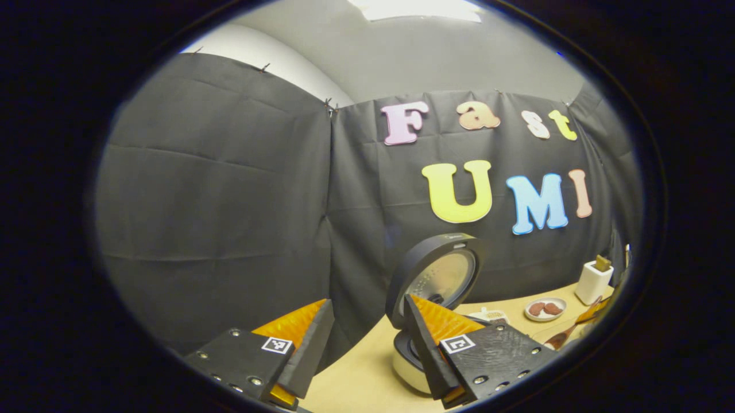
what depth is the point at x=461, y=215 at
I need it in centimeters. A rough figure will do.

Somewhere near 75 centimeters.

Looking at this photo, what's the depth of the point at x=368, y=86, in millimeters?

Its depth is about 2364 millimeters.

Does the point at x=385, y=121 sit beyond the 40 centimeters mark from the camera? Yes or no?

yes

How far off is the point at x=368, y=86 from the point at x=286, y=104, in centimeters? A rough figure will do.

About 225 centimeters apart.

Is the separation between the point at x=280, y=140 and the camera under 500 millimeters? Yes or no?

no

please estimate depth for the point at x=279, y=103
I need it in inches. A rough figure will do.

Roughly 31 inches from the viewpoint.

